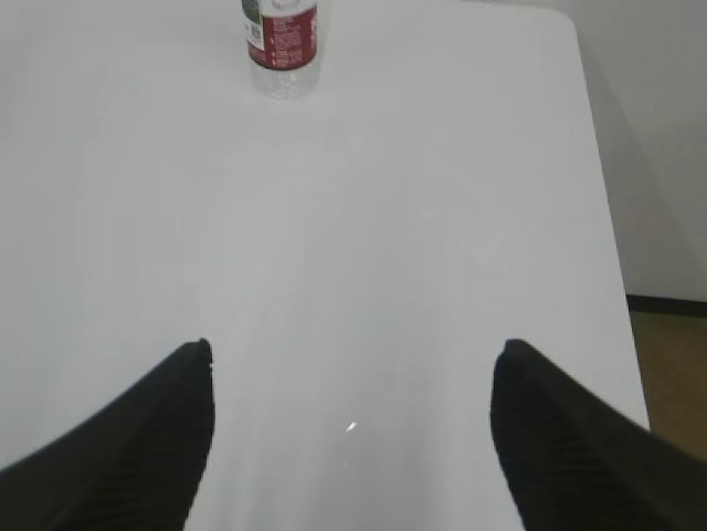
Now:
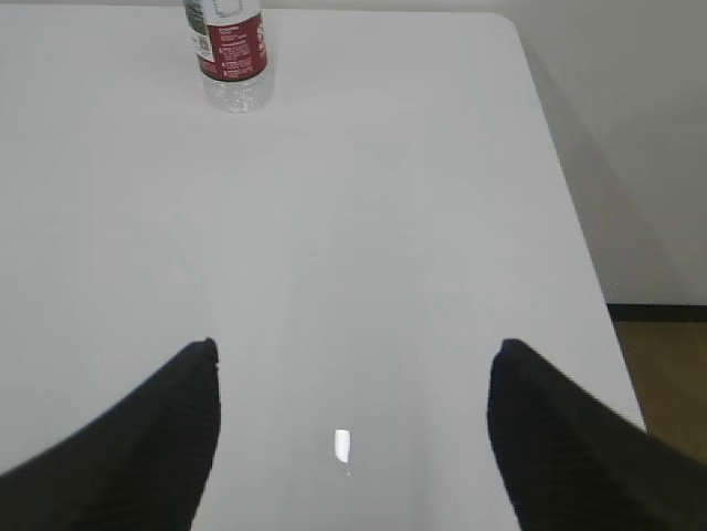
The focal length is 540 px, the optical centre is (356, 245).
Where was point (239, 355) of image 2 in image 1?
[275, 358]
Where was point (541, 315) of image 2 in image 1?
[573, 342]
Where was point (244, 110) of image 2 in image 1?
[289, 98]
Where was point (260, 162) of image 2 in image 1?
[303, 156]
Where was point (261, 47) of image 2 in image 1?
[312, 38]
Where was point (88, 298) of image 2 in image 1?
[133, 287]
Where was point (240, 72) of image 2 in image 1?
[288, 61]
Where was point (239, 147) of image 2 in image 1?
[282, 139]
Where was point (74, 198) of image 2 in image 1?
[120, 182]
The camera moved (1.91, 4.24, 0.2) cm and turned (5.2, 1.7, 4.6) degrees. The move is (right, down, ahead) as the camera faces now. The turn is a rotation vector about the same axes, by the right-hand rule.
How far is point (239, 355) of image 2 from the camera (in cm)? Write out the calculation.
In image 1: (275, 358)
Lens distortion: small
With the camera's turn undone = (275, 358) rotated by (-5.2, -1.7, -4.6) degrees = (268, 418)
Shift in y = 418 − 355 = 63 px
Pixels from centre = 418 − 245 = 173 px
Depth = (focal length × move down − pixels from centre × move ahead) / shift = (540 × 4.24 − 173 × 0.2) / 63 = (2289.6 − 34.6) / 63 = 2255 / 63 = 35.8 cm
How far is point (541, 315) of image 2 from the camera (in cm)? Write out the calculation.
In image 1: (573, 342)
Lens distortion: small
With the camera's turn undone = (573, 342) rotated by (-5.2, -1.7, -4.6) degrees = (568, 375)
Shift in y = 375 − 315 = 60 px
Pixels from centre = 375 − 245 = 130 px
Depth = (focal length × move down − pixels from centre × move ahead) / shift = (540 × 4.24 − 130 × 0.2) / 60 = (2289.6 − 26) / 60 = 2263.6 / 60 = 37.7 cm
